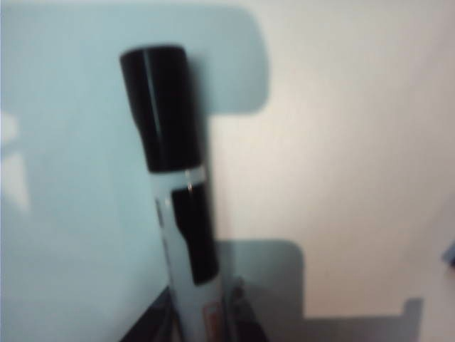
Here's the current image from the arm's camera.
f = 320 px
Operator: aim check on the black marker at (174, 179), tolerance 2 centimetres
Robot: no
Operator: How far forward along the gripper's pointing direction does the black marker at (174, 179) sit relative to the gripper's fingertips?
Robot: 0.7 centimetres
